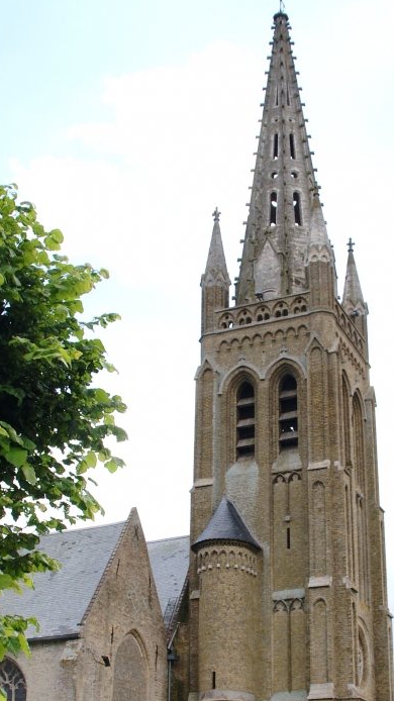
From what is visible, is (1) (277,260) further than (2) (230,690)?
Yes

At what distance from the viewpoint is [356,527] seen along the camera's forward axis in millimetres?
42008

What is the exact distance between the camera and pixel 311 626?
121ft

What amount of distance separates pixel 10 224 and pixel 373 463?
39.2 metres

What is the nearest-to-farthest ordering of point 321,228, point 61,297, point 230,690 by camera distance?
point 61,297 → point 230,690 → point 321,228

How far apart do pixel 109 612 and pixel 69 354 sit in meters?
29.1

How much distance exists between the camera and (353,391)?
1797 inches

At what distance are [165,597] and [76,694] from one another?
10468mm

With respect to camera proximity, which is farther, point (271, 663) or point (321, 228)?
point (321, 228)

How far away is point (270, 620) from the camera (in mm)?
38681

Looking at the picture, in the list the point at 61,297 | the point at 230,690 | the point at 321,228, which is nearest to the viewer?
the point at 61,297

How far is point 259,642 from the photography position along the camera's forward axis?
38.4 meters

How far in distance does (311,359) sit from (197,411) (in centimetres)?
594

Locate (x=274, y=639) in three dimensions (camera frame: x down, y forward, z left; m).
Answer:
(11.65, 38.15, -3.09)

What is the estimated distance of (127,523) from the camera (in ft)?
128

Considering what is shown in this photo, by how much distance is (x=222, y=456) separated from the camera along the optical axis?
4336cm

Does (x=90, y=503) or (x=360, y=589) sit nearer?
(x=90, y=503)

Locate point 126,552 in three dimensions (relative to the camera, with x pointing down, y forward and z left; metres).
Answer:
(7.98, 38.19, 2.80)

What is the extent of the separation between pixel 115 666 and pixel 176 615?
546 centimetres

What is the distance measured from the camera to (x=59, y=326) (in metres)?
9.26

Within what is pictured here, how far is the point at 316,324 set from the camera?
4387 centimetres

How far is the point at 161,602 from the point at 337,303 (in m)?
16.0

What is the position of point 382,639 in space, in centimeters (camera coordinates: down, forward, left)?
(1278, 4160, -819)
